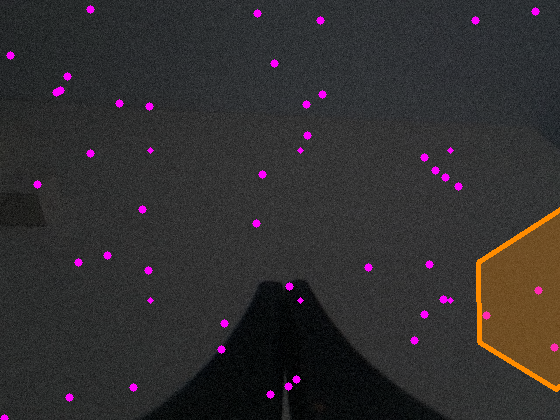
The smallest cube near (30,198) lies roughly thirty-seven centimetres from the fingertips.
